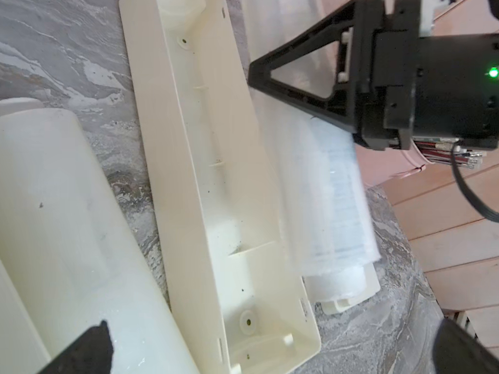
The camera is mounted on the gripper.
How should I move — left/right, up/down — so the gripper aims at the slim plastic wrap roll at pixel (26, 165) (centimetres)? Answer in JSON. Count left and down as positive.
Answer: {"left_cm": 12.2, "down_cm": -0.7}
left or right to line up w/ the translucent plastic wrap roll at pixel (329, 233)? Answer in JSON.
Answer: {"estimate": "right"}
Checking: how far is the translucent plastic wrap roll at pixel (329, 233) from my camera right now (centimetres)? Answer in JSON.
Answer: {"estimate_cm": 19.1}
